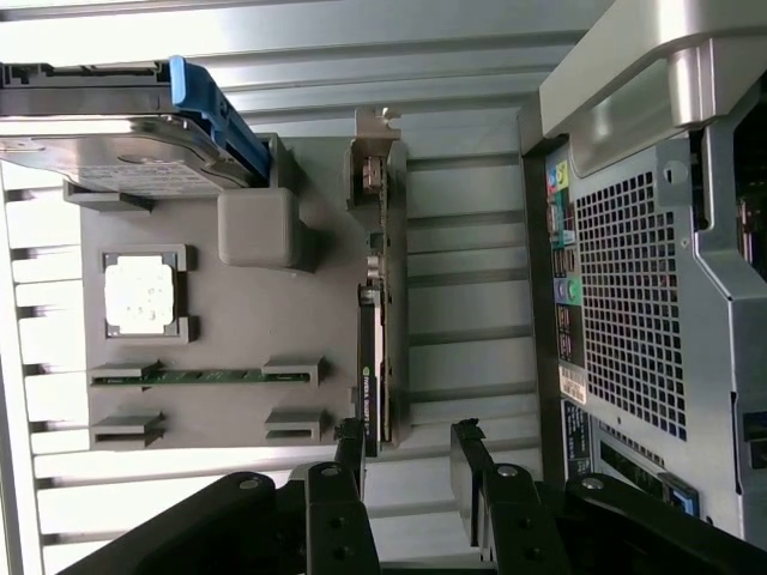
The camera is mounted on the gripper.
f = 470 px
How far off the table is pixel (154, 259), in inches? roughly 0.9 inches
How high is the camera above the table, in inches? roughly 12.8 inches
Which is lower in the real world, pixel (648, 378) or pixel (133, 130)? pixel (648, 378)
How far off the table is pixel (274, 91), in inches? roughly 0.0 inches
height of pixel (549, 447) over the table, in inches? roughly 0.6 inches
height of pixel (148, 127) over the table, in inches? roughly 5.9 inches
